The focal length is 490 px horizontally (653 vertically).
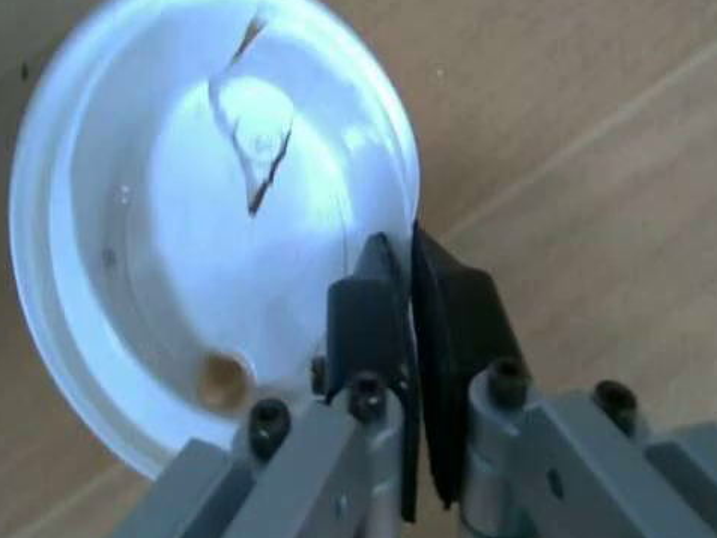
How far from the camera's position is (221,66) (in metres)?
0.148

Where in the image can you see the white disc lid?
[196,196]

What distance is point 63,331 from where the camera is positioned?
141mm

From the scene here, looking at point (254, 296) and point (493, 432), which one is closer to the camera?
point (493, 432)

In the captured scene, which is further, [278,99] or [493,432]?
[278,99]

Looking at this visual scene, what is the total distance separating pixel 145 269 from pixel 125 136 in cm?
3.2

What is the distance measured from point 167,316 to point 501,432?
0.110 meters

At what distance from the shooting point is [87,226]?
0.470ft

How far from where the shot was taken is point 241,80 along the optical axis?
0.150m

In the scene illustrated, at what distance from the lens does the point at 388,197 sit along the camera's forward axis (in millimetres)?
142

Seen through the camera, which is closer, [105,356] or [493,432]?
[493,432]

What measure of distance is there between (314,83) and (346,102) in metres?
0.011

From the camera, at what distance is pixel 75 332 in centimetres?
14.3

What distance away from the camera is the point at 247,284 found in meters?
0.155

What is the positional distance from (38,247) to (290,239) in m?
0.074

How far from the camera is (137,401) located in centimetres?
14.2

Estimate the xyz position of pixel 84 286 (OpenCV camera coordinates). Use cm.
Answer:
(-8.2, 0.4, 14.2)

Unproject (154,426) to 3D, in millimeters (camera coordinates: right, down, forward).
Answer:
(-60, 34, 141)
